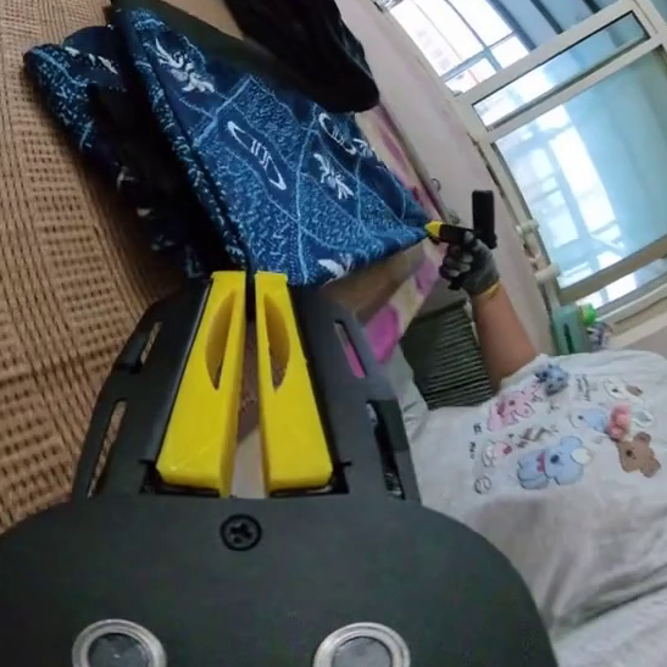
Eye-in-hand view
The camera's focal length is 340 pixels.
* **depth to the surface at (103, 105):** 17.4 cm
* **depth to the surface at (29, 127):** 14.4 cm
* **depth to the surface at (23, 92):** 13.7 cm
* **depth to the surface at (434, 123):** 134.0 cm
* **depth to the surface at (114, 129):** 18.3 cm
